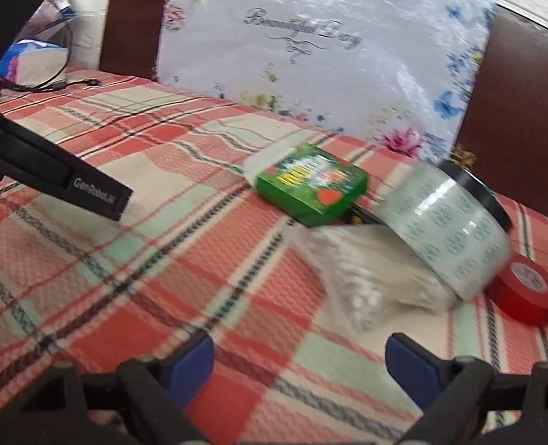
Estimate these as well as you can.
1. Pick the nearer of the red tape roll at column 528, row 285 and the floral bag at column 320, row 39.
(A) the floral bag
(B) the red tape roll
(B)
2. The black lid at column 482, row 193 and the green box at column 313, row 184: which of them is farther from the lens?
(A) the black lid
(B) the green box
(B)
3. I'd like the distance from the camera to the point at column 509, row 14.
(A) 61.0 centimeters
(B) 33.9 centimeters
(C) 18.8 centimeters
(B)
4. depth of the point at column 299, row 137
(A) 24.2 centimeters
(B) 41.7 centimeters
(B)
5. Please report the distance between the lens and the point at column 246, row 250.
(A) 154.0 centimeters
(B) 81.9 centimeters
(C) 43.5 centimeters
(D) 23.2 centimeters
(D)
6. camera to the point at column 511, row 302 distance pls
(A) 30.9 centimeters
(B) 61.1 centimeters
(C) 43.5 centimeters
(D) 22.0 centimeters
(D)
